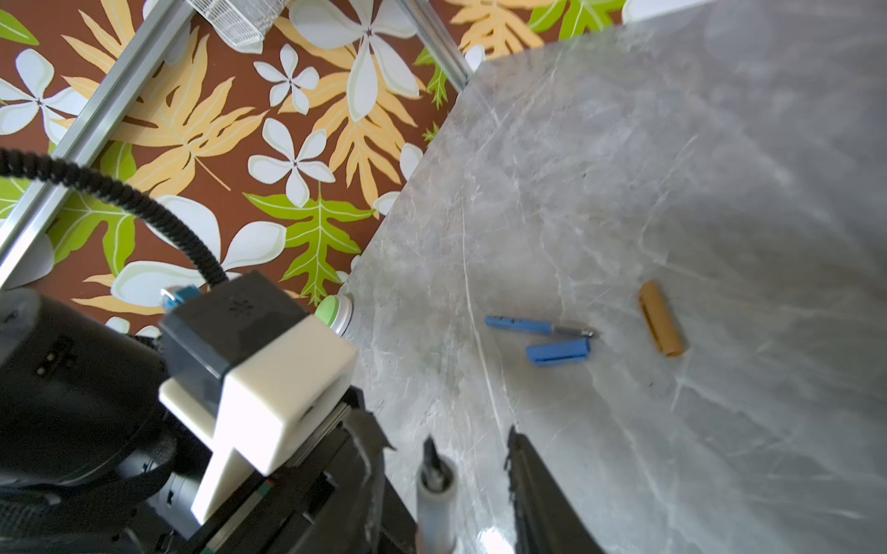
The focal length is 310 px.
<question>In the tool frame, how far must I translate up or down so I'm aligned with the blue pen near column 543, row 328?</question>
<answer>down: 9.3 centimetres</answer>
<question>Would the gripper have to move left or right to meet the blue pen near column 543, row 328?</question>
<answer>right</answer>
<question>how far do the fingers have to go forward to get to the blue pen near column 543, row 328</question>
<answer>18.9 centimetres</answer>
